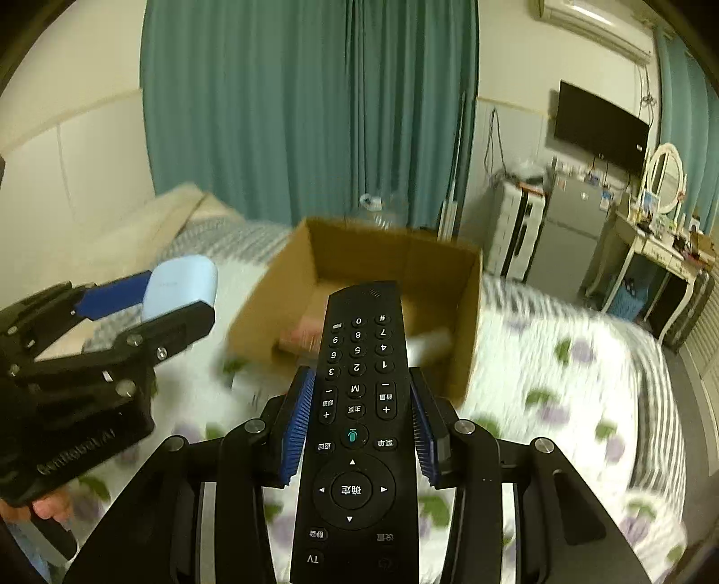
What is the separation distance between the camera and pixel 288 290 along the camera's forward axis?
1.084 feet

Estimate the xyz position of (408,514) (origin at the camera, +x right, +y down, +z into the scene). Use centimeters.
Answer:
(1.5, 6.4, 6.5)

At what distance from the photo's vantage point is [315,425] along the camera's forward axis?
99 mm

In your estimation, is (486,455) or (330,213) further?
(330,213)

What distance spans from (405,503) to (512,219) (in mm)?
1658

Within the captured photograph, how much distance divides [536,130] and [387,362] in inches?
79.95

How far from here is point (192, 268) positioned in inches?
5.08

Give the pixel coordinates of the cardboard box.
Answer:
[467,323]

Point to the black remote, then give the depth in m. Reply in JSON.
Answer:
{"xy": [357, 418], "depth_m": 0.098}

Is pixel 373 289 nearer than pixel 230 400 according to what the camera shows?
Yes

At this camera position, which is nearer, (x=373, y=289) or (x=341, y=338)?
(x=341, y=338)

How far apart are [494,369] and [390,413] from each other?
27.9cm

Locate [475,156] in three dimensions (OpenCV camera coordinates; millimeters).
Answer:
(820, -1025, 1631)

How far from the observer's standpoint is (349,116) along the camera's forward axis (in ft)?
5.914

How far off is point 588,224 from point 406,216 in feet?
4.451

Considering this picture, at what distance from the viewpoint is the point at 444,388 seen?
27.7 centimetres

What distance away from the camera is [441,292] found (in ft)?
1.196

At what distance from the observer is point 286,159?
4.574ft

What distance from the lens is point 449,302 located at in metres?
0.372
